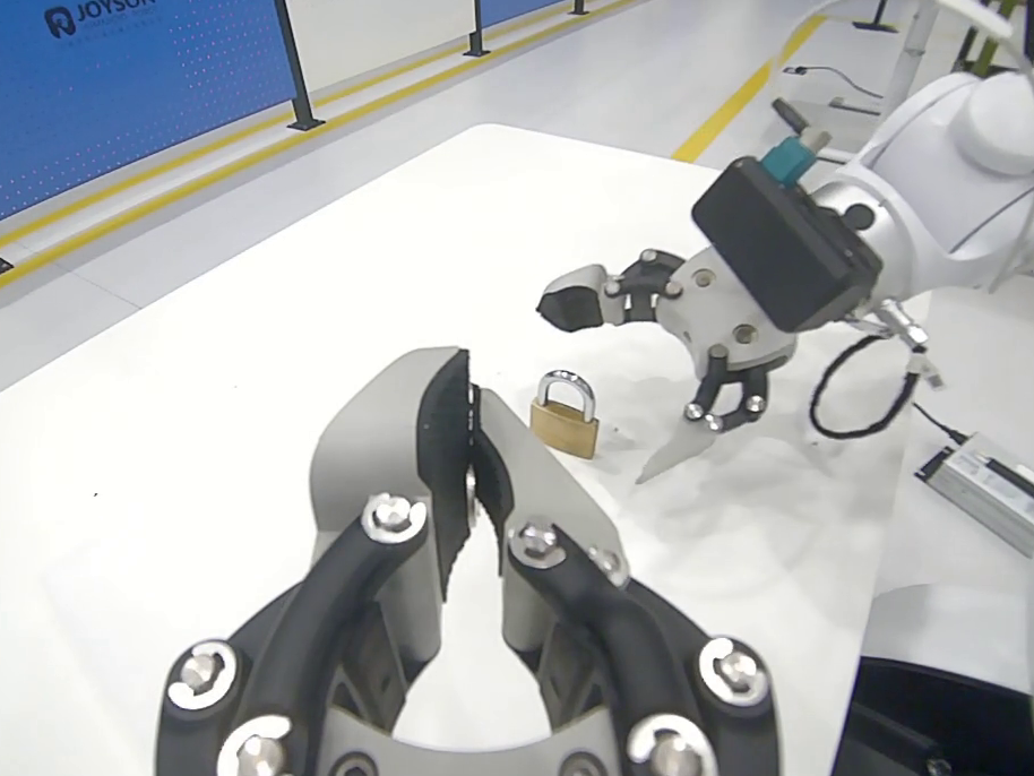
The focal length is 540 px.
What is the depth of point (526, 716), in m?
0.24
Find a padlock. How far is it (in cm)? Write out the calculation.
Location: (568, 429)
Endpoints: (533, 402), (597, 421)
Size in pixels = √((597 - 533)² + (421 - 402)²) = 67 px
Physical size ≈ 4.2 cm
Depth = focal length · physical size / size in pixels = 540 · 4.2 / 67 = 33.9 cm
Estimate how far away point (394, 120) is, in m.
2.44
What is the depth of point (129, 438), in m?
0.38
